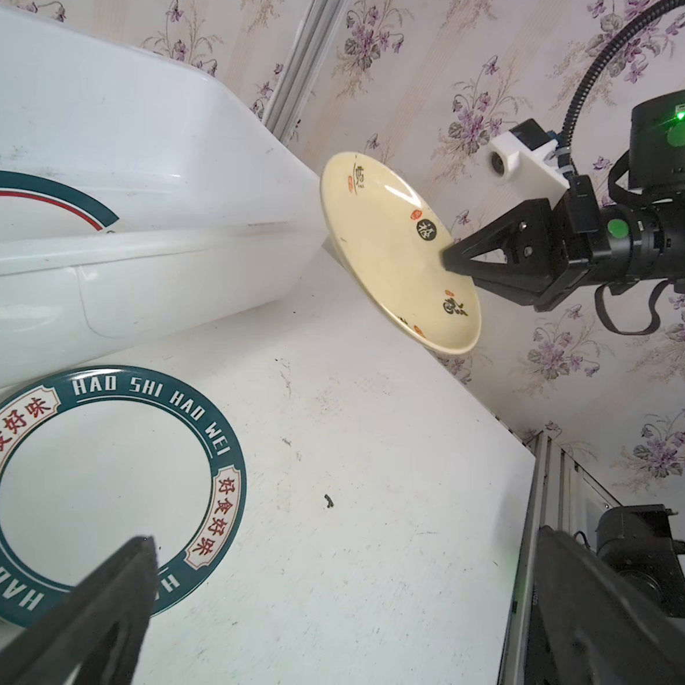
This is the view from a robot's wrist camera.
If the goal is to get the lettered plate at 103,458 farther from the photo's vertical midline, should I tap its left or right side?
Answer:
right
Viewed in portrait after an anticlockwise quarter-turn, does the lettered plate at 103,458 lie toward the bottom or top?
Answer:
bottom
